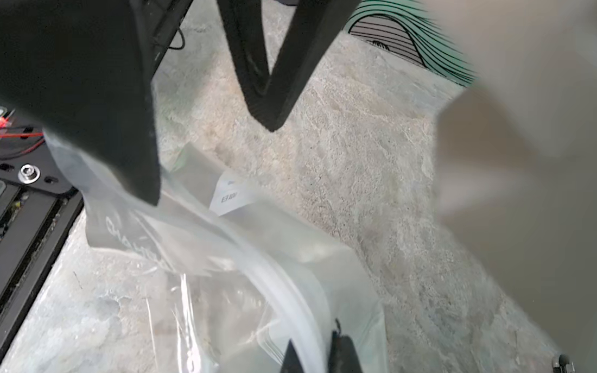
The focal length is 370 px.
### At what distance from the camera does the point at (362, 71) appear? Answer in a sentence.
From the lens, the point at (362, 71) is about 54.5 cm away.

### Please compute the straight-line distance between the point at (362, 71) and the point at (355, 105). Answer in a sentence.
The point at (362, 71) and the point at (355, 105) sit about 6.6 cm from each other.

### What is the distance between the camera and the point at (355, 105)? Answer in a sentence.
Measured from the camera, the point at (355, 105) is 51.4 cm away.

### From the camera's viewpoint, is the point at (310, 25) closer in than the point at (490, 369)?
yep

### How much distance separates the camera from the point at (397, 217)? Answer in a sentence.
The point at (397, 217) lies at roughly 46.3 cm from the camera.

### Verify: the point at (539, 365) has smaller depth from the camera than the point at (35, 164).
nope

